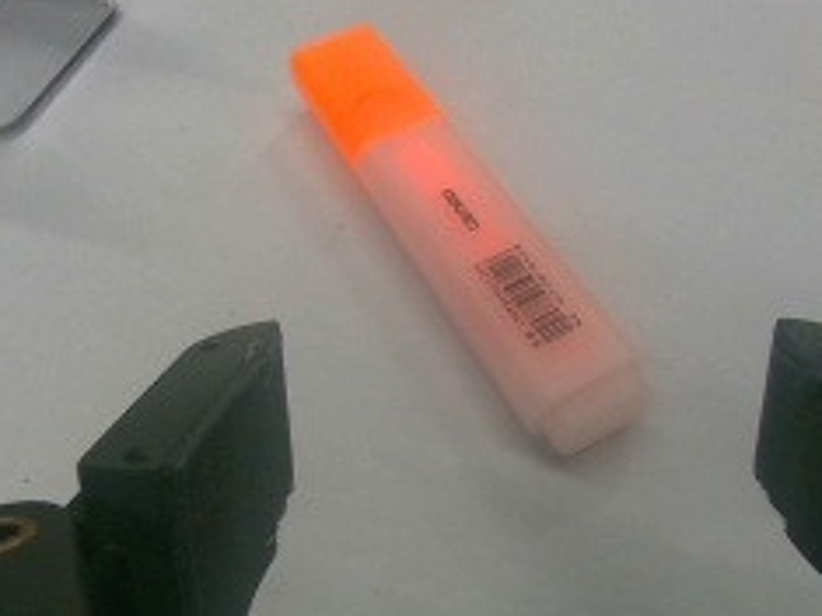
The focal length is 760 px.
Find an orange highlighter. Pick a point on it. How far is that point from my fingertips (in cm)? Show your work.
Where the fingertips would meet: at (531, 422), depth ≈ 11.2 cm
Orange highlighter: at (547, 341), depth ≈ 14.0 cm
Forward = object depth − fingertip depth = 14.0 − 11.2 = 2.8 cm
Right of the fingertips ≈ 0.5 cm
Down from the fingertips ≈ -1.3 cm
Straight-line distance = √(forward² + right² + down²) = √(2.8² + 0.5² + (-1.3)²) = 3.1 cm
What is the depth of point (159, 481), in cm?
6.7
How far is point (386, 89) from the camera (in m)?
0.176
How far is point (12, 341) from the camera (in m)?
0.161
